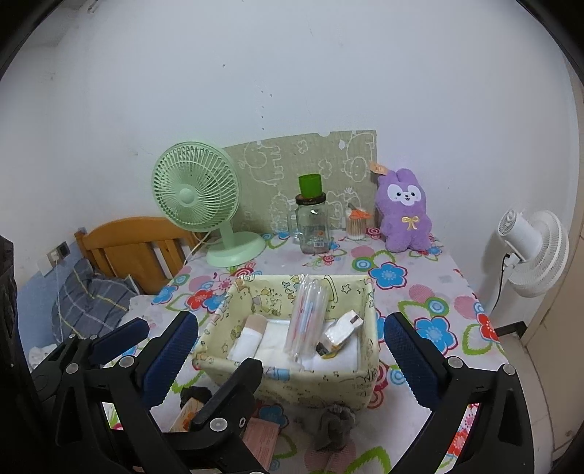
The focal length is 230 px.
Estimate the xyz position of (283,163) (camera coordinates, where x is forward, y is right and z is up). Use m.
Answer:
(0.594, -0.018, 0.240)

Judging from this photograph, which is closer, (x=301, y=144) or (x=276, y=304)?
(x=276, y=304)

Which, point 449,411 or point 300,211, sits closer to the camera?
point 449,411

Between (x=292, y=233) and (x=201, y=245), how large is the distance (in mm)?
305

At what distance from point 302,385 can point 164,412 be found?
22.1 centimetres

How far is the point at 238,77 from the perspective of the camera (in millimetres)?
474

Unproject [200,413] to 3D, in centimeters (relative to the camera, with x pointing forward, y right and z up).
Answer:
(6.4, -3.4, -6.2)

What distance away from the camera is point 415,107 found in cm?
44.3

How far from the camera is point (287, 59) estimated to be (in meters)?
0.435

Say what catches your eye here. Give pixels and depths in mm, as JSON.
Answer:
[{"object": "pale-yellow fabric basket", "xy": [329, 387], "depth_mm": 187}, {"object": "grey soft toy", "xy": [334, 425], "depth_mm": 162}, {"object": "flower-patterned table", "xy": [420, 292], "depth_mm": 371}]

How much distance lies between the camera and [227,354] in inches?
10.48

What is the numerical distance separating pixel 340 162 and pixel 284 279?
15.75 inches

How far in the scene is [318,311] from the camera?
10.84 inches

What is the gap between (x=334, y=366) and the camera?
10.67 inches

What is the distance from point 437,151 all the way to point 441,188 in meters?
0.113

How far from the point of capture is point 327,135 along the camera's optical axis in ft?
1.757

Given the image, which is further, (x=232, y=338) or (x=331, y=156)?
(x=331, y=156)

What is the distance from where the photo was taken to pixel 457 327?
27.9 cm
